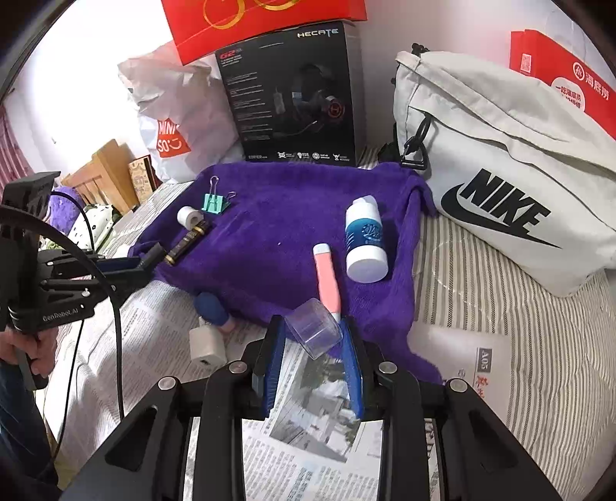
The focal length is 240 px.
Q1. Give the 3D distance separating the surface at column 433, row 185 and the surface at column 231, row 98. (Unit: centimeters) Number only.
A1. 33.6

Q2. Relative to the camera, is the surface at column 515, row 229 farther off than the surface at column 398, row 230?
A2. No

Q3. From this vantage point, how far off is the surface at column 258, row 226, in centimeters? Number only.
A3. 28.4

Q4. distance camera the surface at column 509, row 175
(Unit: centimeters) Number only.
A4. 15.0

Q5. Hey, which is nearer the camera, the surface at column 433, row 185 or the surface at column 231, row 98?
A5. surface at column 433, row 185

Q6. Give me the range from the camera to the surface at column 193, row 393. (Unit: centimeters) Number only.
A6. 6.7

